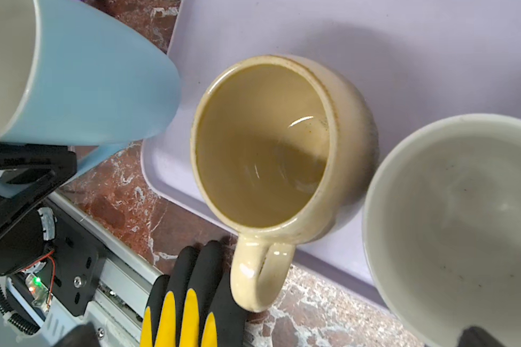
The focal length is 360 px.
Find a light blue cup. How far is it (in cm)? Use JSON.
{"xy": [83, 75], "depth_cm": 19.0}
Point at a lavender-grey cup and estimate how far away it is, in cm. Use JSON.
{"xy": [495, 234], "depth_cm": 20.1}
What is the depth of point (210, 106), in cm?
20.3
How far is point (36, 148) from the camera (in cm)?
21.6
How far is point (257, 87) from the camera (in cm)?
20.9
